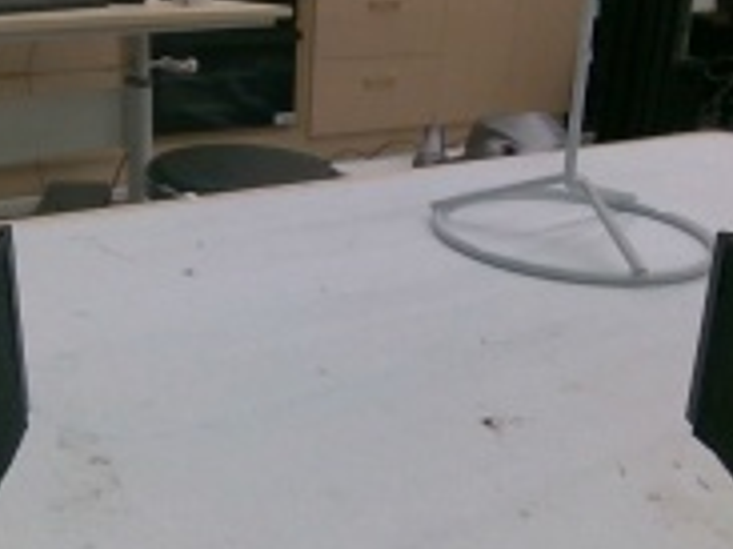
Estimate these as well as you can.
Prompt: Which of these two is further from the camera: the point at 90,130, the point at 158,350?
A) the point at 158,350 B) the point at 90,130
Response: B)

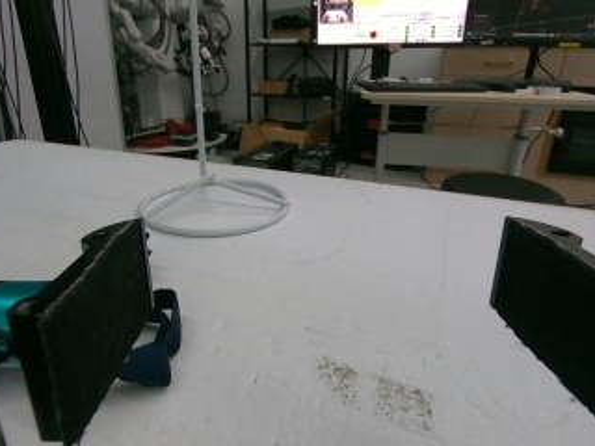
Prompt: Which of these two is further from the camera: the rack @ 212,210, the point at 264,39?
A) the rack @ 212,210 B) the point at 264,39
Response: B)

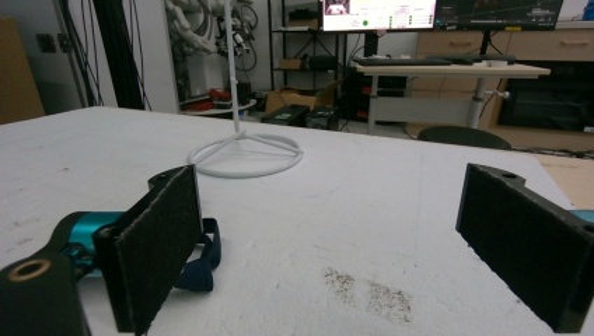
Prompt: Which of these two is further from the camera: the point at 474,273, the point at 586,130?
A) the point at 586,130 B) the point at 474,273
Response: A)

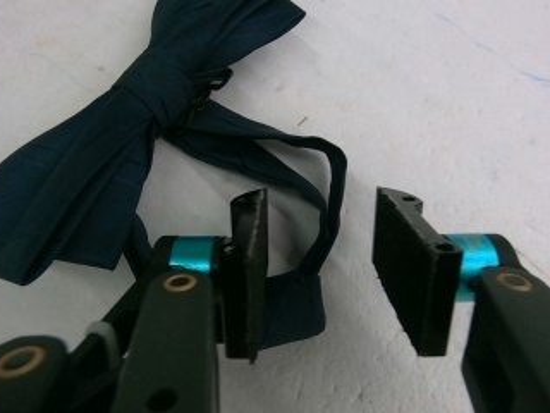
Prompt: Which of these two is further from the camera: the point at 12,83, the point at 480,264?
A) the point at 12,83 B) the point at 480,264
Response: A)

